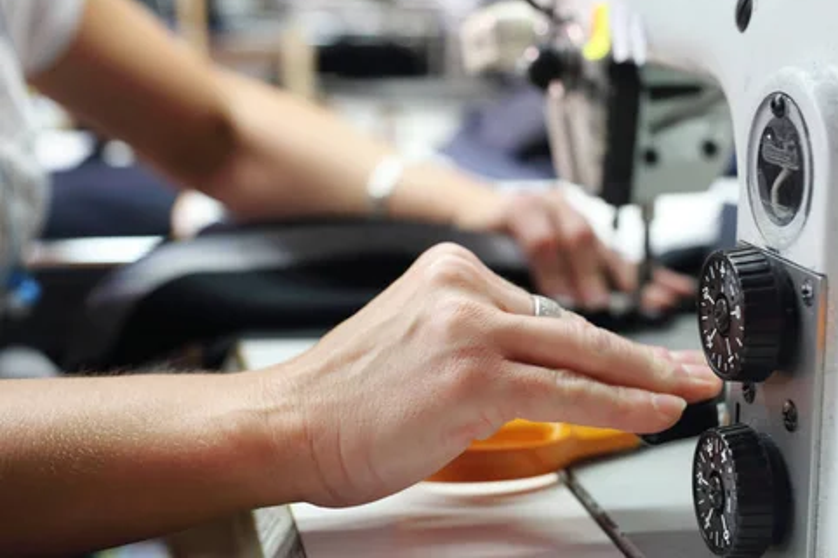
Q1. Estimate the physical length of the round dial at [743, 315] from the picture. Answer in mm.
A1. 46mm

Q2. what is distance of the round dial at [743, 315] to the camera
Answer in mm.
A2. 588mm

